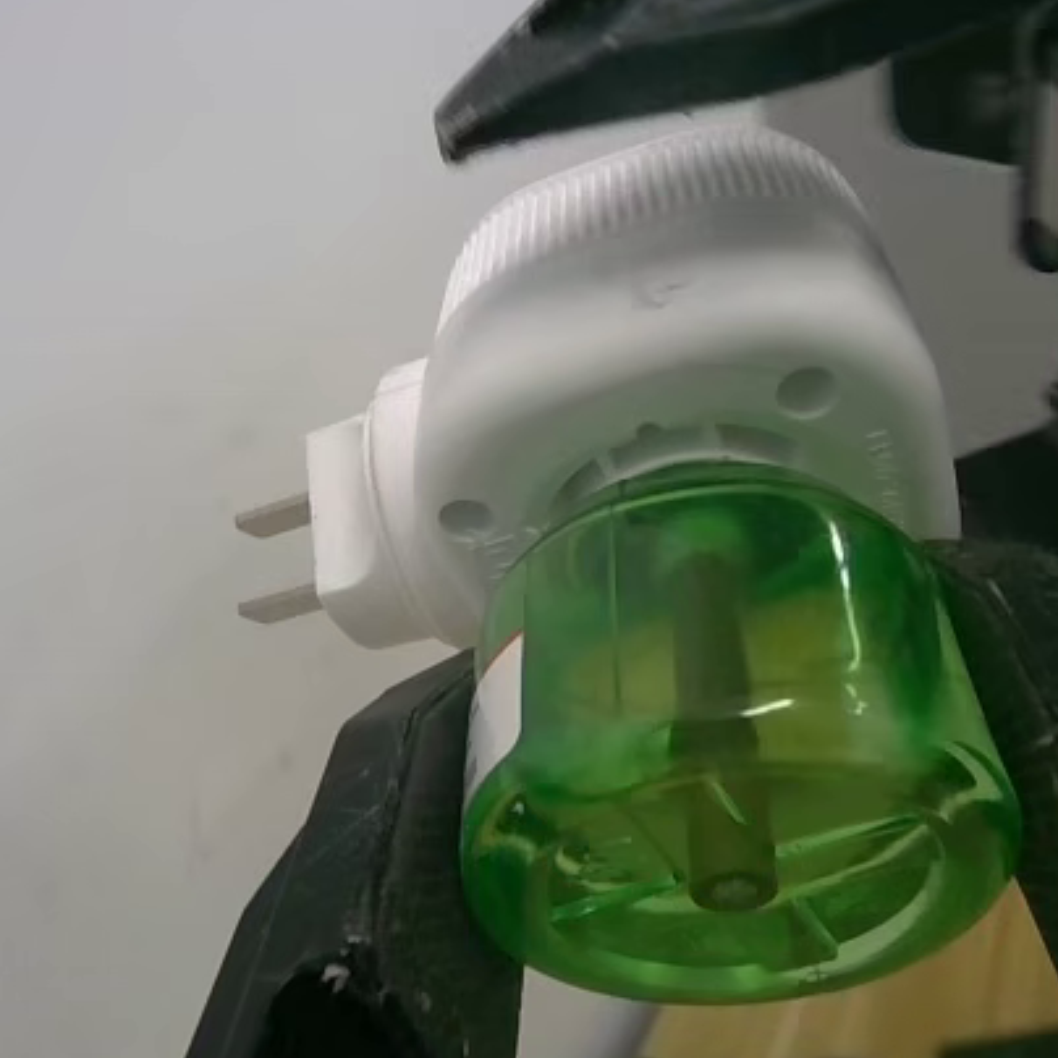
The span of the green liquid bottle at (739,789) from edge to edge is 3.7 cm.
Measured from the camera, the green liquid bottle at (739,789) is 6.9 cm away.
